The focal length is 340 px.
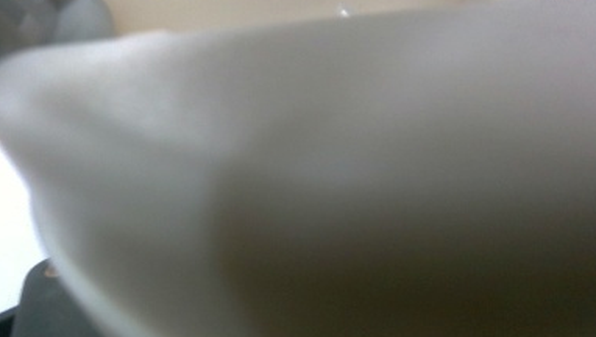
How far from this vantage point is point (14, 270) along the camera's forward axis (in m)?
0.153

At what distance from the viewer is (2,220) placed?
6.87 inches

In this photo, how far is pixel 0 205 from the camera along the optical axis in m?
0.183

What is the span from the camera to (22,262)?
156 mm

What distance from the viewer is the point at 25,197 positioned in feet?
0.620
